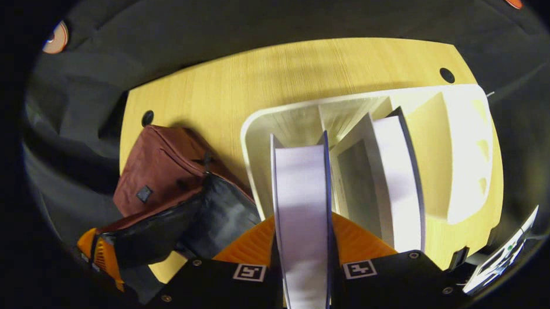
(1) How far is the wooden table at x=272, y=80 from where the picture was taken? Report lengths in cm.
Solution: about 40 centimeters
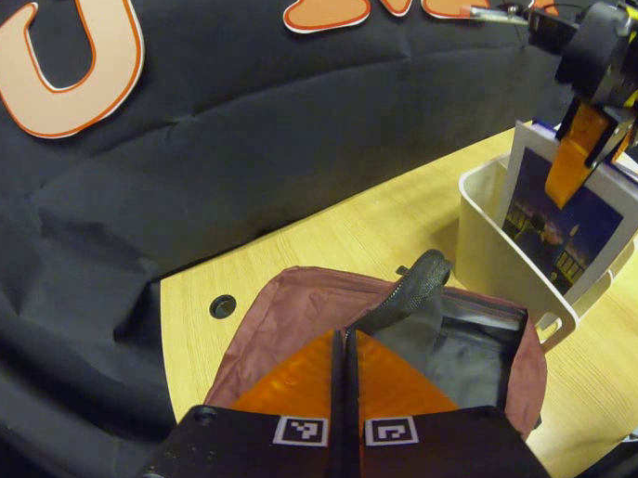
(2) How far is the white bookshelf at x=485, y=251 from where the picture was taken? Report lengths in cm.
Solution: about 34 centimeters
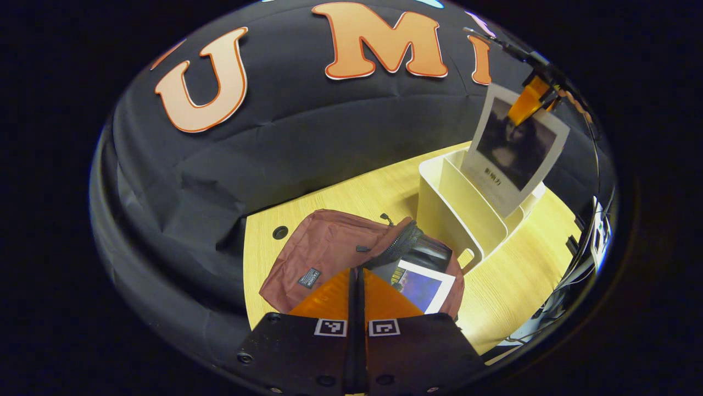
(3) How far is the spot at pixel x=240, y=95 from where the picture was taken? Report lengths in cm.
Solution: about 26 centimeters
